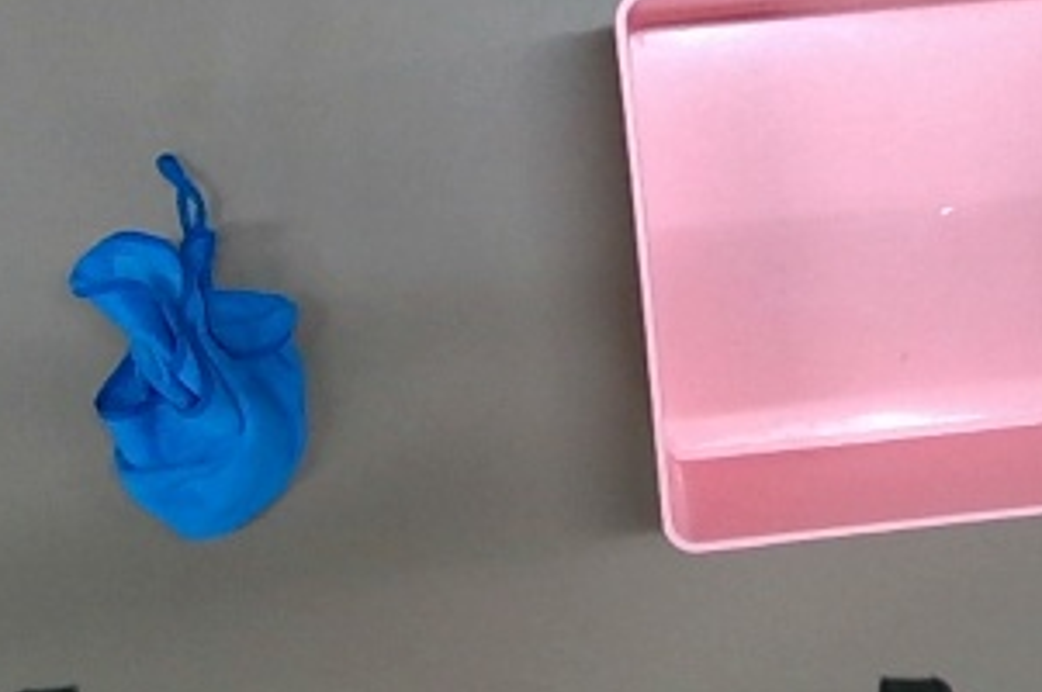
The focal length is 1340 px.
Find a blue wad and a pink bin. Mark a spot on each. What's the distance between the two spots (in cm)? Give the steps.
Blue wad: at (205, 413), depth: about 61.4 cm
Pink bin: at (1016, 233), depth: about 64.5 cm
Gap in the image plane: about 39.1 cm
Depth gap = 64.5 - 61.4 = 3.1 cm
Total distance = sqrt(gap in the image plane^2 + depth gap^2) = sqrt(39.1^2 + 3.1^2) = 39.2 cm
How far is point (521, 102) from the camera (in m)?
0.64
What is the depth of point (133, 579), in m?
0.66
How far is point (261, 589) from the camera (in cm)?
66.3
